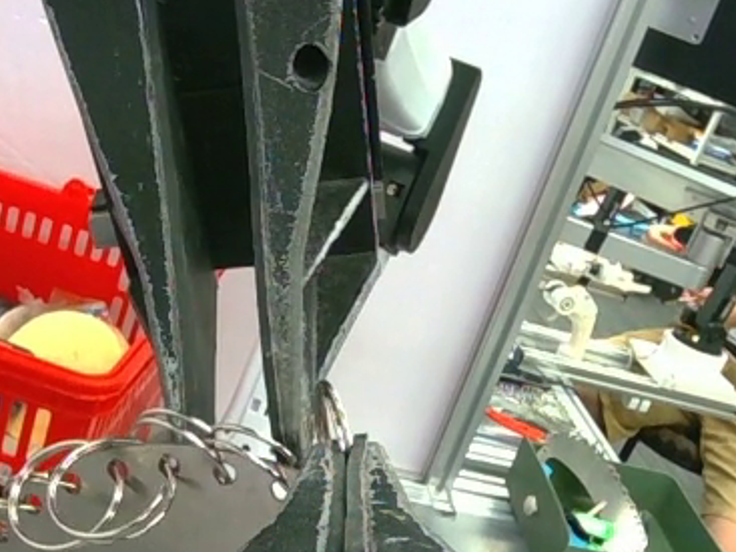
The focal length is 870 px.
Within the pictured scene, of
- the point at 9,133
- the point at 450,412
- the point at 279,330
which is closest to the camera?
the point at 279,330

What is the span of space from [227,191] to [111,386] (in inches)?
12.65

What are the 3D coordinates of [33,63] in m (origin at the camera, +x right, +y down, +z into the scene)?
(-0.298, -0.187, 0.782)

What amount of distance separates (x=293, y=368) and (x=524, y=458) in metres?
0.844

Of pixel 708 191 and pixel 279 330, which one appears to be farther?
pixel 708 191

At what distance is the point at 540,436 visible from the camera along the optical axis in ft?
3.683

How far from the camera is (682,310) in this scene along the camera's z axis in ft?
4.872

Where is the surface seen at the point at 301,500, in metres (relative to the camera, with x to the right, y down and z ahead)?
(-0.009, 0.030, 0.113)

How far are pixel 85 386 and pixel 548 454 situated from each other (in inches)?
25.13

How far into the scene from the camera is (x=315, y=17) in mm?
176

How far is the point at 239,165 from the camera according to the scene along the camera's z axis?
0.665 feet

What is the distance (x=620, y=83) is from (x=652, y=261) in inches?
9.67

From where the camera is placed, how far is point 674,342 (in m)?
1.500

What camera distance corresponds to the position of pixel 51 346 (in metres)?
0.643

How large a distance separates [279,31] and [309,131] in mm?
20

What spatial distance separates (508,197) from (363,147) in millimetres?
661

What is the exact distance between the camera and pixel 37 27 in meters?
0.772

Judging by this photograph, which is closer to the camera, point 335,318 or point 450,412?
point 335,318

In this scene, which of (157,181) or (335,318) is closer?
(157,181)

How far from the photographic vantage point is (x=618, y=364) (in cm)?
147.3

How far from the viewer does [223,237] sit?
0.207 meters

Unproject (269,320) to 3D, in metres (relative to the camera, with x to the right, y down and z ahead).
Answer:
(-0.019, 0.009, 0.171)

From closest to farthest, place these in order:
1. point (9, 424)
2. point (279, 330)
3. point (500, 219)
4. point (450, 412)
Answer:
1. point (279, 330)
2. point (9, 424)
3. point (500, 219)
4. point (450, 412)
